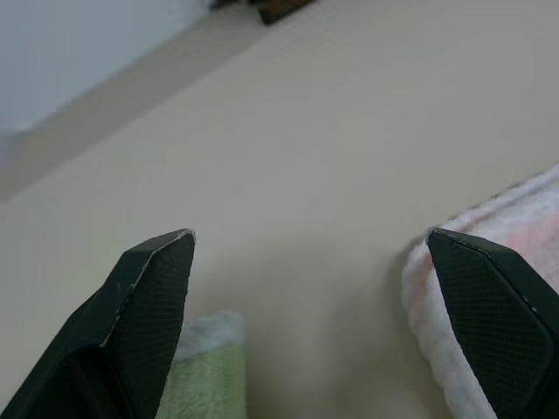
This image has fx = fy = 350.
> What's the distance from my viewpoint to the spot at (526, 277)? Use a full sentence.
The z-distance from the camera to the spot at (526, 277) is 7cm.
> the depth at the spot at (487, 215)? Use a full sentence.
From the viewpoint of this photo, the spot at (487, 215) is 14cm away.
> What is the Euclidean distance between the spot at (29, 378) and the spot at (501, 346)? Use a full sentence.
The Euclidean distance from the spot at (29, 378) to the spot at (501, 346) measures 9cm.
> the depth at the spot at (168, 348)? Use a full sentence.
From the viewpoint of this photo, the spot at (168, 348) is 8cm away.
